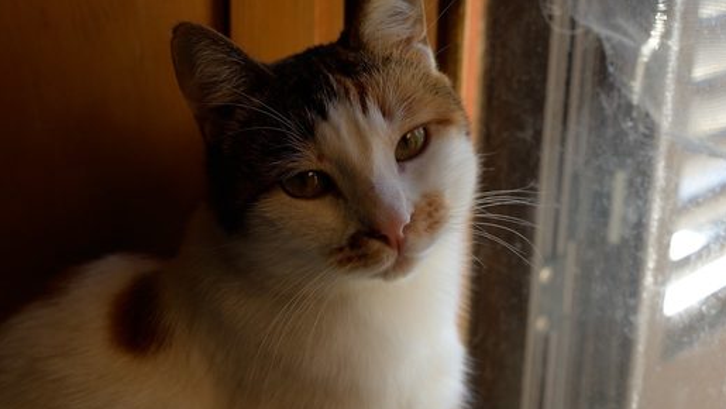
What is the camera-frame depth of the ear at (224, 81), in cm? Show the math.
Opposite edges: (172, 28), (251, 90)
True size parallel to the image plane ~ 4.2 cm
Apparent size = sqrt((251 - 172)**2 + (90 - 28)**2) = 100 px
Focal length ~ 1170 px
Depth = focal length * true size / apparent size = 1170 * 4.2 / 100 = 49.1 cm
